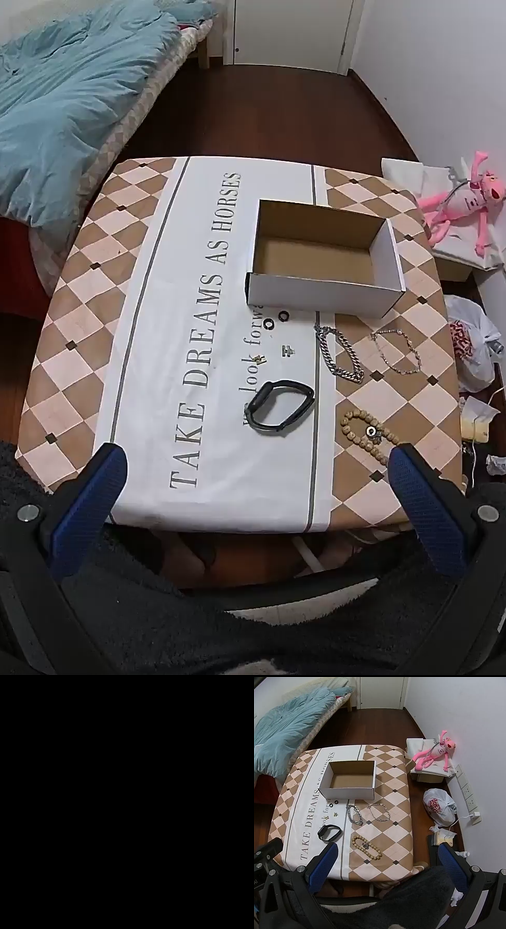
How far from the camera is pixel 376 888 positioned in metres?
0.570

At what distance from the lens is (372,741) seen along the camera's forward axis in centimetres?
127.5

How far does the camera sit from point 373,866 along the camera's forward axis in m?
0.308

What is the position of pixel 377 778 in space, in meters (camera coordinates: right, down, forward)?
(-0.010, -0.092, 0.449)

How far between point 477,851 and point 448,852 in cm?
75.4

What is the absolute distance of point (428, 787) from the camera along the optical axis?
0.969 m

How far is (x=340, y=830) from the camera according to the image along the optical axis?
0.347 metres

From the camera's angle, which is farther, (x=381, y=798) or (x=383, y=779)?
(x=383, y=779)

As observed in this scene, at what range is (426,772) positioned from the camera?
2.644 feet

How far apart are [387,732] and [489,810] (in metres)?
1.455

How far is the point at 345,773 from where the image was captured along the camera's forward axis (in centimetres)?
45.4

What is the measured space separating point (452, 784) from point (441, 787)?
12.5cm

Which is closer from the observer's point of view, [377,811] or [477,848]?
[377,811]

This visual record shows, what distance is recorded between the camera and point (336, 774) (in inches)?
17.82

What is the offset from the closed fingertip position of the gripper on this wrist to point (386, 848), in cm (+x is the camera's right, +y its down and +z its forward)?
(1.0, 9.1, 20.6)

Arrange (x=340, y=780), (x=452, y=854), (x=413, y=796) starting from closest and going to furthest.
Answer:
(x=452, y=854)
(x=340, y=780)
(x=413, y=796)

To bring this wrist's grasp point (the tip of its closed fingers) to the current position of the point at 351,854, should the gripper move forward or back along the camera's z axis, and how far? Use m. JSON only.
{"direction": "forward", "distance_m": 0.196}

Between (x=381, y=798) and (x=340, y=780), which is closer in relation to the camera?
(x=381, y=798)

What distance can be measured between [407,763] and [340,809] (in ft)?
1.362

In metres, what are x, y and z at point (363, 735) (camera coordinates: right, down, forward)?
(-0.226, -0.868, 1.345)

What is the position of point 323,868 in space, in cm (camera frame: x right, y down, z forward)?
(-4.5, 5.0, 7.5)

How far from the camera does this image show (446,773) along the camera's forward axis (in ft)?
2.666

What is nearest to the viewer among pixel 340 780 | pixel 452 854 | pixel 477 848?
pixel 452 854

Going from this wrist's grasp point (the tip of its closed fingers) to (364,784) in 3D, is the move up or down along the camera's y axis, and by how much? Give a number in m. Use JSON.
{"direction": "up", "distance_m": 0.110}

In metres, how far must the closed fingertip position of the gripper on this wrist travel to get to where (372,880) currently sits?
0.245

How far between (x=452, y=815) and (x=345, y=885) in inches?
34.38

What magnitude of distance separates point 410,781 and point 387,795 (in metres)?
0.638
